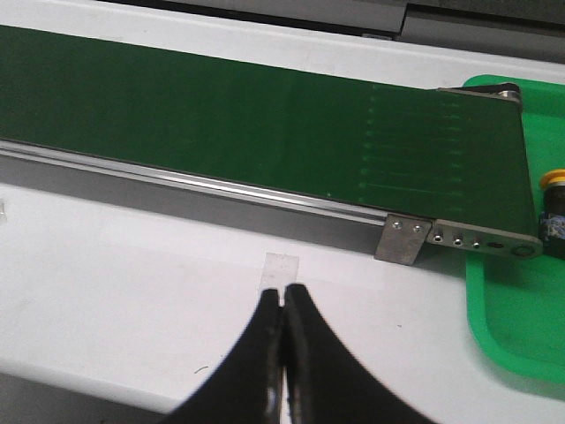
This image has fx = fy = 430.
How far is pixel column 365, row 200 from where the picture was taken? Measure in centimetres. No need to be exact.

34 centimetres

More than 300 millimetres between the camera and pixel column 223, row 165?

yes

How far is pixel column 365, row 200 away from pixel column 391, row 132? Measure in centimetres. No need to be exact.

8 centimetres

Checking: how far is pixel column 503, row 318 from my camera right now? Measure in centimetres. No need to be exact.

35 centimetres

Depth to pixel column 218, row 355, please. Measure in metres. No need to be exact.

0.33 metres

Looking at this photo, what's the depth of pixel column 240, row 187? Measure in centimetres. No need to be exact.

35 centimetres

